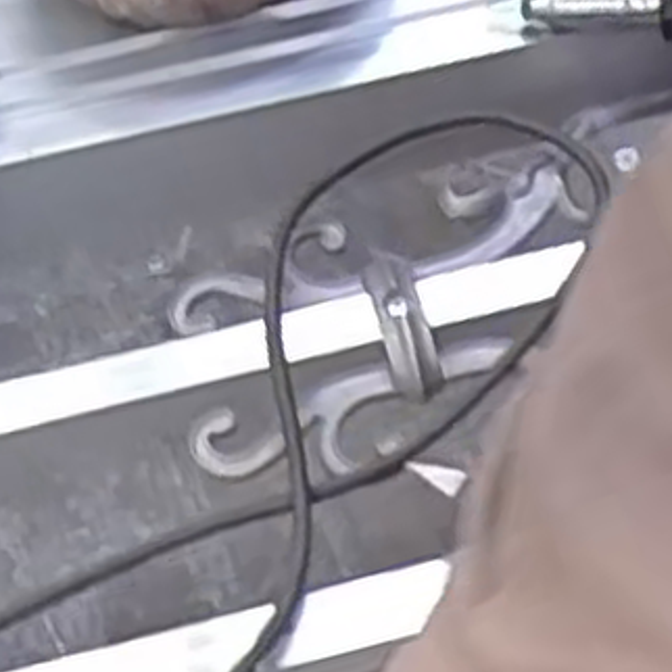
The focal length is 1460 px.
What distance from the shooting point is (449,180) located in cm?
68.4

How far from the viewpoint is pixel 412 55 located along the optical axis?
698mm

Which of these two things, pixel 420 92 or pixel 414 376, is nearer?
pixel 414 376

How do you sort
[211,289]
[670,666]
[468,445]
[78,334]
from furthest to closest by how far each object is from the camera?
[78,334] > [211,289] > [468,445] > [670,666]

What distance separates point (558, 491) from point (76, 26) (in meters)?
0.517

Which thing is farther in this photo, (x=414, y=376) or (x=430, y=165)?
(x=430, y=165)

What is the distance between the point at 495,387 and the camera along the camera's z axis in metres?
0.605

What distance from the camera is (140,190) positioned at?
2.408 feet

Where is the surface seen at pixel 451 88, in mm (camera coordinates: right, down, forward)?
(55, -119, 695)

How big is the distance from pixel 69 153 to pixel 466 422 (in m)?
0.239

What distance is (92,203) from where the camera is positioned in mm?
737

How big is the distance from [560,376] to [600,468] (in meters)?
0.023

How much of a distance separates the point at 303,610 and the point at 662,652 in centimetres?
26.0

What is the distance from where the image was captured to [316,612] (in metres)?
0.547

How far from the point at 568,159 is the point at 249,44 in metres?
0.169

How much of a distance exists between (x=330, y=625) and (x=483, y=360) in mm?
141

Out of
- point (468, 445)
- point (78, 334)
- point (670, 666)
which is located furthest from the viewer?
point (78, 334)

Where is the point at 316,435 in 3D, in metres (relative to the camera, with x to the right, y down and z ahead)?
(-0.008, 0.041, 0.617)

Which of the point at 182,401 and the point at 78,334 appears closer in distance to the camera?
the point at 182,401

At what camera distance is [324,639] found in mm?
542

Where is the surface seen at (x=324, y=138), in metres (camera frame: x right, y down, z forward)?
(-0.006, -0.096, 0.712)

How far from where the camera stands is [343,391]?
2.045 ft

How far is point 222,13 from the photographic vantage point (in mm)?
708
